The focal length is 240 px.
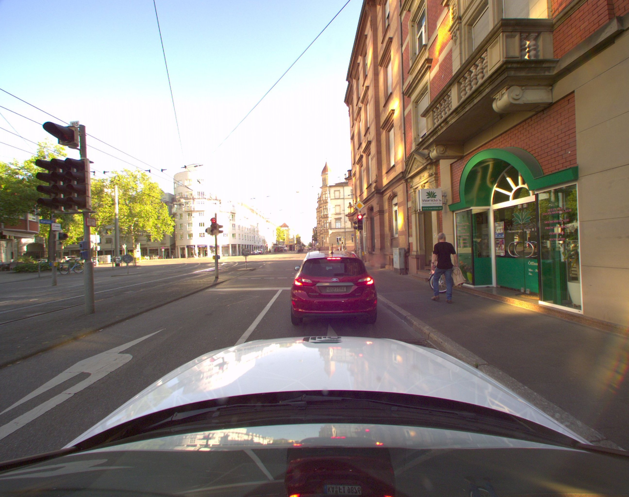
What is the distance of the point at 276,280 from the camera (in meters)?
11.4

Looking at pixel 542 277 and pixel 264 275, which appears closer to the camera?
pixel 542 277

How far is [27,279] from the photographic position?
16.6m

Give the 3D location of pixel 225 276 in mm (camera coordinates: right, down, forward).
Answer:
(-5280, 1600, 13243)

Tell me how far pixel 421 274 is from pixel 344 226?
5335 cm

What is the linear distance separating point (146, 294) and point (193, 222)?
2432 inches

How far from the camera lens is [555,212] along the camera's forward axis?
14.4 ft

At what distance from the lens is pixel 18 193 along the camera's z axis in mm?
20457

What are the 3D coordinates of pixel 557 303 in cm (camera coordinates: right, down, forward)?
(456, 106, 450)

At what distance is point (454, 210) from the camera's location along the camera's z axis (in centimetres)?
726

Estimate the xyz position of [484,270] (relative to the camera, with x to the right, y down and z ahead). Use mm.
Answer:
(4703, 644, 6663)

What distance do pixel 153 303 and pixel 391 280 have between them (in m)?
8.12

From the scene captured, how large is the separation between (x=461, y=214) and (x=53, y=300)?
1312 cm

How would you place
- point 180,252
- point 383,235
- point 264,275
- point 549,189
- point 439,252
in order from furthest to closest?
point 180,252 → point 383,235 → point 264,275 → point 439,252 → point 549,189

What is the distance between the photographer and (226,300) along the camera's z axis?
700 centimetres

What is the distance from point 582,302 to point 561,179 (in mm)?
2088

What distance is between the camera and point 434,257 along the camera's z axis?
5834 millimetres

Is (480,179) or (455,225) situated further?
(455,225)

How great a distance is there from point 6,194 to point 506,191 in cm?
3384

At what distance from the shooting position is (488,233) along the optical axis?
6.61 m

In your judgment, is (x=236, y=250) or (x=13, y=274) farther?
(x=236, y=250)

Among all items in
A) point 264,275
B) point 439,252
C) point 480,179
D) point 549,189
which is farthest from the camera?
point 264,275

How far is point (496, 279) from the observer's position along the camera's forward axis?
6563mm
